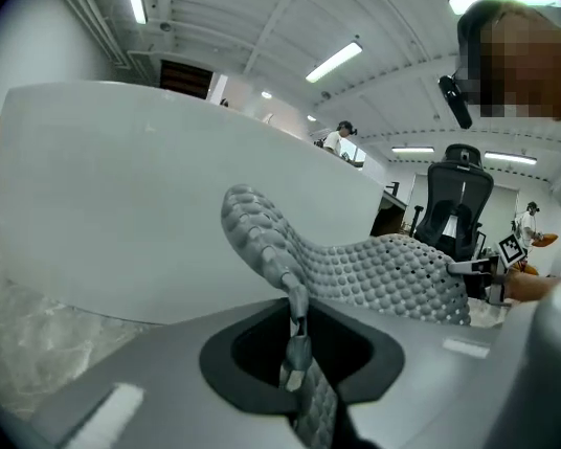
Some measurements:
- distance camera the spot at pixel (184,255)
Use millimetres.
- ~357 millimetres.
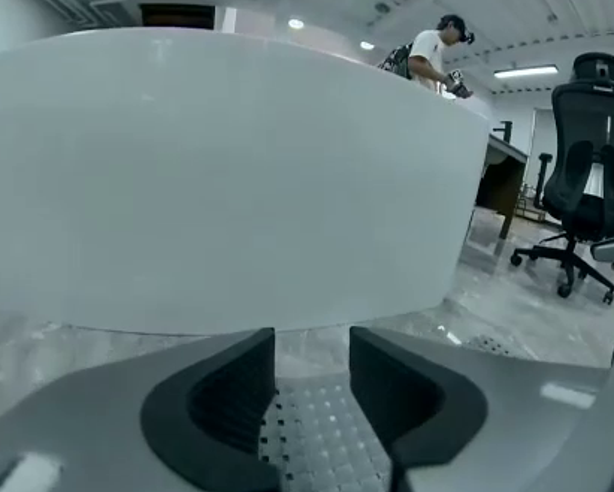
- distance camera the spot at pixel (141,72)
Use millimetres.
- ~249 millimetres.
